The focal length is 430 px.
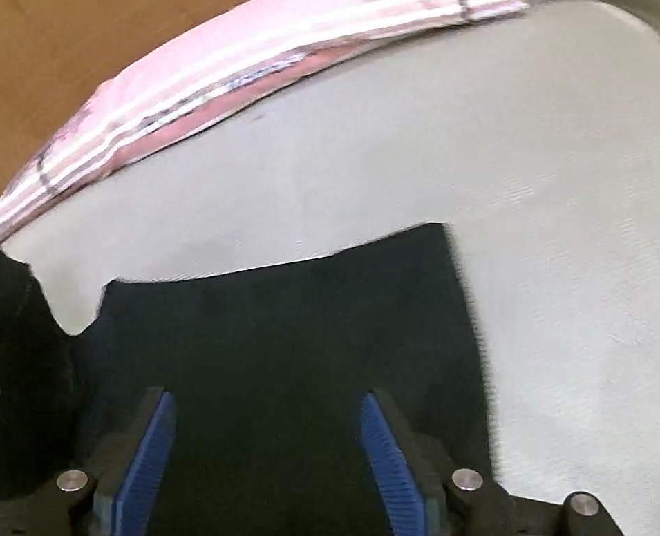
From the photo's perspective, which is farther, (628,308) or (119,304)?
(119,304)

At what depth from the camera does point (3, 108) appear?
57.0cm

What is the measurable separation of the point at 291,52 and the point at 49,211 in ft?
1.425

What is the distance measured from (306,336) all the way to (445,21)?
0.381 metres

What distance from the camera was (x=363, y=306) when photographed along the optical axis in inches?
10.33

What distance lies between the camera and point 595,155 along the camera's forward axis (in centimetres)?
26.8

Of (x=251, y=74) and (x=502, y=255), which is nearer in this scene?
(x=502, y=255)

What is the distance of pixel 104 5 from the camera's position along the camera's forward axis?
0.488 meters

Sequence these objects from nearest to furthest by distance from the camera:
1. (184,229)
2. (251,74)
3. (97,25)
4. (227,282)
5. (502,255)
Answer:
1. (502,255)
2. (227,282)
3. (184,229)
4. (251,74)
5. (97,25)

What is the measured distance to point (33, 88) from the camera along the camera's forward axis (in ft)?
1.842

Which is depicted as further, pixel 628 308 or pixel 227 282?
pixel 227 282

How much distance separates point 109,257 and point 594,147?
1.513ft

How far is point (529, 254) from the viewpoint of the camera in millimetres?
245

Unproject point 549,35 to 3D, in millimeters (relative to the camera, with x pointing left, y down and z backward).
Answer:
(-251, -253, -374)

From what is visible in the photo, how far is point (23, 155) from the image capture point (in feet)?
2.156

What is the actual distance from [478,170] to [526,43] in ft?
0.696

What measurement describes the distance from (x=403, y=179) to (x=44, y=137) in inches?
27.12

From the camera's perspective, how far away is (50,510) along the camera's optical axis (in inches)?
2.21

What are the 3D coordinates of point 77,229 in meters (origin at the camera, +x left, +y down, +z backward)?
(0.318, -0.053, -0.475)

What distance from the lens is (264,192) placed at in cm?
37.1

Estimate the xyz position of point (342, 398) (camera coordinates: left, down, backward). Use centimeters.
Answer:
(-0.8, 7.2, -23.1)

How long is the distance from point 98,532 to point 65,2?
706mm

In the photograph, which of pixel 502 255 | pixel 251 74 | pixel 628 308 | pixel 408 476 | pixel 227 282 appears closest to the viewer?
pixel 408 476
